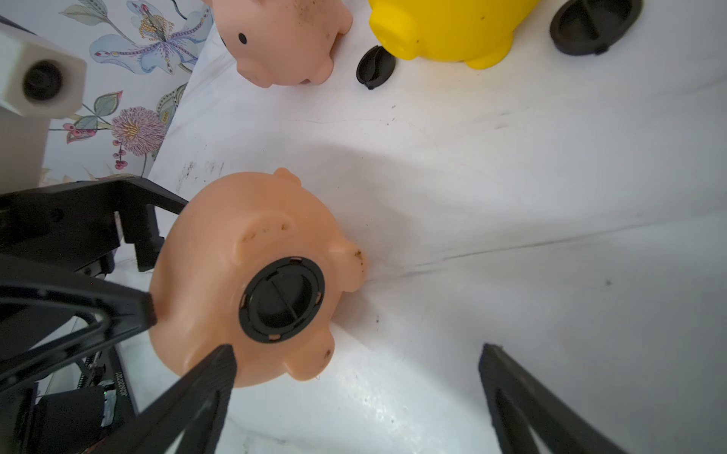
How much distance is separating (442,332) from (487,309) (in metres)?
0.027

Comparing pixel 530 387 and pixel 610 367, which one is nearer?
pixel 530 387

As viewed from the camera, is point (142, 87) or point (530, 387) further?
point (142, 87)

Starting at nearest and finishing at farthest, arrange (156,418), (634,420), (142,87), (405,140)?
(156,418) < (634,420) < (405,140) < (142,87)

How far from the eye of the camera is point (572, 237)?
120 mm

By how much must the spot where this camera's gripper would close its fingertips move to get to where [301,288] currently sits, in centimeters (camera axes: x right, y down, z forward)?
(-2.7, -1.8, 2.9)

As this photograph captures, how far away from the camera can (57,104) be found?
0.406 feet

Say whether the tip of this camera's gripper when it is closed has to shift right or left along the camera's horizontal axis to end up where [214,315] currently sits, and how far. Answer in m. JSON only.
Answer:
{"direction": "left", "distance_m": 0.058}

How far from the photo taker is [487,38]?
135mm

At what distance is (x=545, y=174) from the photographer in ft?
0.433

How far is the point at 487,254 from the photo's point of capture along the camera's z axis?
0.137 m

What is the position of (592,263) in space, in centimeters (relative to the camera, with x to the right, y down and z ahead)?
(10.6, 1.9, 11.4)

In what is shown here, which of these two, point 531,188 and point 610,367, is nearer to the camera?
point 610,367

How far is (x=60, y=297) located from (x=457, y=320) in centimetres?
17.0

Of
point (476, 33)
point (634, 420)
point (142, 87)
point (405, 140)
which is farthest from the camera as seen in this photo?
point (142, 87)

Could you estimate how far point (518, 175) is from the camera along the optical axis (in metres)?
0.139

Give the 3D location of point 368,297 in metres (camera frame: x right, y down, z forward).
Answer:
(0.009, 0.050, 0.170)

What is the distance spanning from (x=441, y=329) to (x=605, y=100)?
0.136 m

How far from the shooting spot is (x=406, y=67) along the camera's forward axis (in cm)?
20.1

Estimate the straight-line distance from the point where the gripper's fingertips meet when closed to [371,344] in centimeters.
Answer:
7.0

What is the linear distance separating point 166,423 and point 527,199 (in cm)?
16.5

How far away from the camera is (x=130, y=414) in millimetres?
298

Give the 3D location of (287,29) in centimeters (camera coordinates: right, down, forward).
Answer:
(-5.3, -13.7, 19.8)

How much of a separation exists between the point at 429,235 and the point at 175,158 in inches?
18.23

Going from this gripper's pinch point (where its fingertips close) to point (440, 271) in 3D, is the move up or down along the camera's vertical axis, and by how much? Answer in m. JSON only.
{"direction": "up", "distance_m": 0.021}

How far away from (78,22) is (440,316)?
27.58 inches

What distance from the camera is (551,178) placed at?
0.130m
